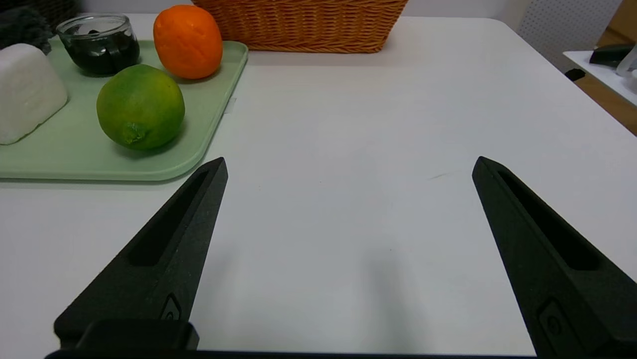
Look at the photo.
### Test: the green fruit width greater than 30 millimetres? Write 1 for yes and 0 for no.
1

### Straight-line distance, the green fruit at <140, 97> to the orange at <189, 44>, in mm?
121 millimetres

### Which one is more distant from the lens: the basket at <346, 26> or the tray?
the basket

